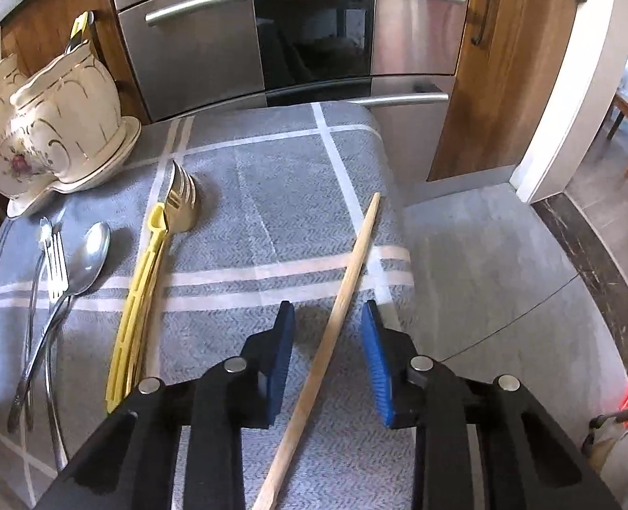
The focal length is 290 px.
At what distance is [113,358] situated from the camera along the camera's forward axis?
113 millimetres

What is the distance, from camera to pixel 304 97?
0.447 meters

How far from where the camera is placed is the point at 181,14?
0.242m

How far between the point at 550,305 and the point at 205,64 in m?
0.994

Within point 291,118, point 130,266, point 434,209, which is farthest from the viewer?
point 434,209

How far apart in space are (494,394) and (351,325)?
72 mm

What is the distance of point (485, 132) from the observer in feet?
2.047

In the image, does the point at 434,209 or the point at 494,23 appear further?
the point at 434,209

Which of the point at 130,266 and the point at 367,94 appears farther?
the point at 367,94

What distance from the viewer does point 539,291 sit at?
642mm

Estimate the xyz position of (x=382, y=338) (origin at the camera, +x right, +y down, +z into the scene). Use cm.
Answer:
(2.3, 2.9, 9.3)

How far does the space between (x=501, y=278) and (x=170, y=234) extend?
806 mm

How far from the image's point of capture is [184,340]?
125mm

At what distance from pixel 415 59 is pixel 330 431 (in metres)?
0.571

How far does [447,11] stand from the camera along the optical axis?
33.6 centimetres

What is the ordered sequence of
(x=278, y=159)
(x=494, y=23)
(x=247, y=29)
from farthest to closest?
(x=494, y=23) → (x=247, y=29) → (x=278, y=159)

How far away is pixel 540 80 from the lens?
491 mm

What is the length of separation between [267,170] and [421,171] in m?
0.614

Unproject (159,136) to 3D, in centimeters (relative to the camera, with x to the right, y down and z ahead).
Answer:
(-14.3, -10.6, 22.1)

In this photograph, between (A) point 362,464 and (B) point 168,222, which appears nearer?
(A) point 362,464

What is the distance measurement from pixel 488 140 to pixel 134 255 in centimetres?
84.0

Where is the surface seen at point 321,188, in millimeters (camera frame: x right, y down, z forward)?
(5, -40, 172)

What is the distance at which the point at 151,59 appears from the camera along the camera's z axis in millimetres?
306
